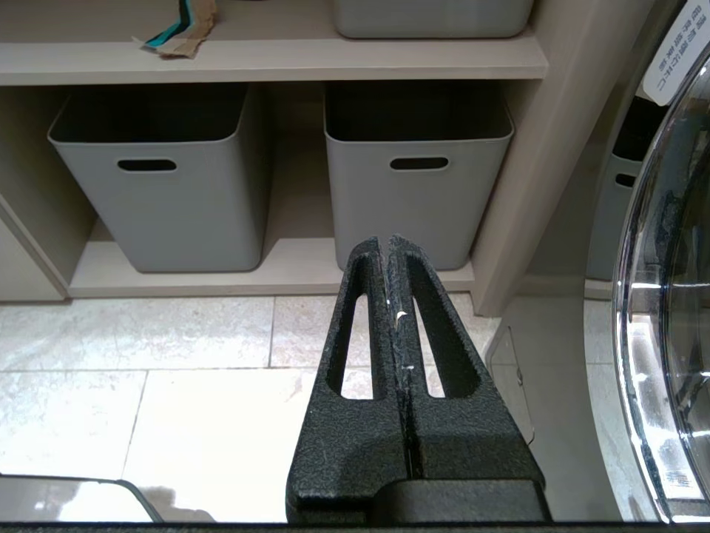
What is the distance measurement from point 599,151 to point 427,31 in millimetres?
249

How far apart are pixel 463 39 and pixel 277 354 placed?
553 millimetres

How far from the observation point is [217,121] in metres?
0.902

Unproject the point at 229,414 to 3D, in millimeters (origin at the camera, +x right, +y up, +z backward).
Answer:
(-200, -233, -746)

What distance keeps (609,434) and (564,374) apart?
0.100 m

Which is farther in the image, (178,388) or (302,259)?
(302,259)

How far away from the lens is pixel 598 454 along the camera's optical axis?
17.02 inches

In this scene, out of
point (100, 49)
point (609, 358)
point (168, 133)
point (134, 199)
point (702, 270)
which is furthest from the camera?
point (168, 133)

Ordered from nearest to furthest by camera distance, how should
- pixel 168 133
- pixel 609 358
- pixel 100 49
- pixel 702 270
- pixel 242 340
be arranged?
pixel 702 270 → pixel 609 358 → pixel 100 49 → pixel 242 340 → pixel 168 133

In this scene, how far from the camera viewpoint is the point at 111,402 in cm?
74.9

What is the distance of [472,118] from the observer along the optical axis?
0.795 metres

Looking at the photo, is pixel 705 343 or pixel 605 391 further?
pixel 605 391

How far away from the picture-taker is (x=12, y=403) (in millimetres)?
741

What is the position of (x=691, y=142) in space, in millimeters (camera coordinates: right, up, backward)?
(232, 85, -331)

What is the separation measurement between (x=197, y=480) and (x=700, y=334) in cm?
64.2

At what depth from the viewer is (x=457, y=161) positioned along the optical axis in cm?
65.8

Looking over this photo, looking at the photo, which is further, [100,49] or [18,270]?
[18,270]

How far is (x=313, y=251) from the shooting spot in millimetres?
903

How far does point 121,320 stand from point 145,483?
0.962 feet

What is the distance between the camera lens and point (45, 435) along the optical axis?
0.712m

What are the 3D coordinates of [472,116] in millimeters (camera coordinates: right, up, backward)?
(194, 251, -803)

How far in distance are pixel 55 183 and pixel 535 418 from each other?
82.4 centimetres

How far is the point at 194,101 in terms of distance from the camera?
0.867m
